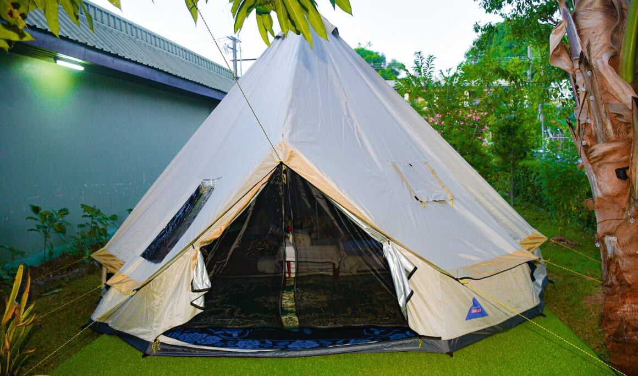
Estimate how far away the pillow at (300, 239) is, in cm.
338.1
